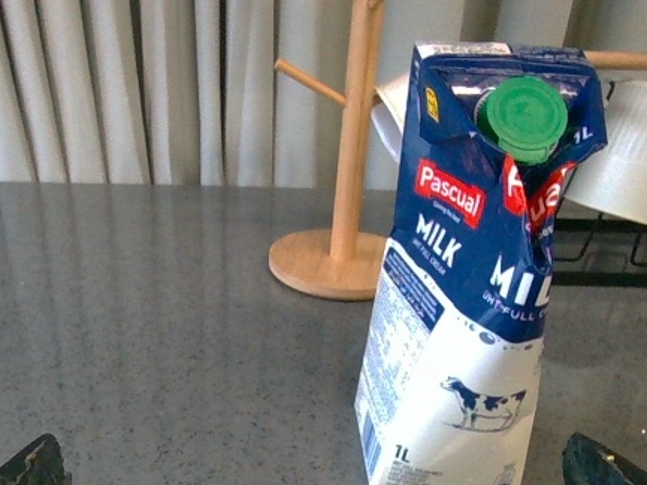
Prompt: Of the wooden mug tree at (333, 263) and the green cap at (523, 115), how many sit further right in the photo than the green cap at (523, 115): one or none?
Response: none

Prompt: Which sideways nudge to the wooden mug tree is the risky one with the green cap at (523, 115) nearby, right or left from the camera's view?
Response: right

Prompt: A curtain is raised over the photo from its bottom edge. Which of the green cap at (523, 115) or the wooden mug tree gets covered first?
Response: the wooden mug tree

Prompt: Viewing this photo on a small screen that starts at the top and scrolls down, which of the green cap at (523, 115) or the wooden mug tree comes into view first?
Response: the green cap

